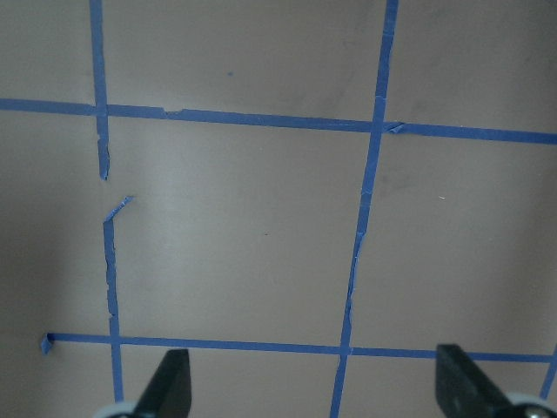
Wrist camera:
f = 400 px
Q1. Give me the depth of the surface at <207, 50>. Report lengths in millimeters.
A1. It's about 336 millimeters away.

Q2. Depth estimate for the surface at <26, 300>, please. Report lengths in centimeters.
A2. It's about 40.6 centimeters away.

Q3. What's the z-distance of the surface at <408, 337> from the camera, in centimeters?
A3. About 42.8 centimeters.

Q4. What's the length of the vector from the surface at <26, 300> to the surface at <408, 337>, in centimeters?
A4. Close to 39.5 centimeters.

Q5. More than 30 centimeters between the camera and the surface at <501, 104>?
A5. yes

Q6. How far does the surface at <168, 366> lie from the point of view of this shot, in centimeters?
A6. About 13.1 centimeters from the camera.

